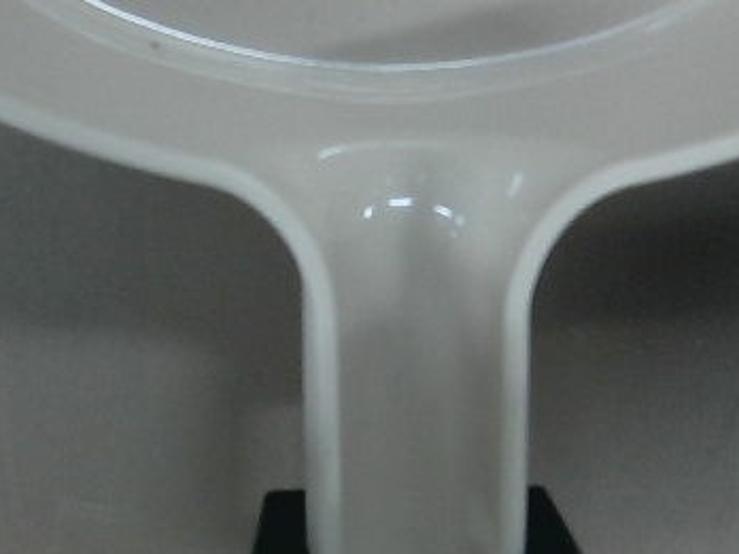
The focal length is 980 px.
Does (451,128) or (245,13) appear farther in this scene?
(245,13)

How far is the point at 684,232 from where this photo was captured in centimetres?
22.5

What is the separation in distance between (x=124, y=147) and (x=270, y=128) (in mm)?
27

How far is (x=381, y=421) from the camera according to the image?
0.15 m

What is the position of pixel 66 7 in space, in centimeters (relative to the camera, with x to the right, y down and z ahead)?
(-5.3, -4.7, 17.3)

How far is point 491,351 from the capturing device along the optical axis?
146 millimetres

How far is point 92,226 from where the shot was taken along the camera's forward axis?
214 mm

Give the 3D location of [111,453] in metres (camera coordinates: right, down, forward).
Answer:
(-0.059, 0.040, 0.222)

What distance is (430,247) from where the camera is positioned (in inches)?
5.93

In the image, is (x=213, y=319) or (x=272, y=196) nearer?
(x=272, y=196)

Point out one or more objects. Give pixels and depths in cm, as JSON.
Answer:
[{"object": "handle", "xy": [415, 533], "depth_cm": 14.8}]

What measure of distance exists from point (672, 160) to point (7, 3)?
110mm

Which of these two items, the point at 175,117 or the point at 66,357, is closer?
the point at 175,117

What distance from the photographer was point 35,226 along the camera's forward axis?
0.21 meters

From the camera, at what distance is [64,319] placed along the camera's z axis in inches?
8.57

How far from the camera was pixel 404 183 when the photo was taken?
151 millimetres

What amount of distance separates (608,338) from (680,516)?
0.154 feet
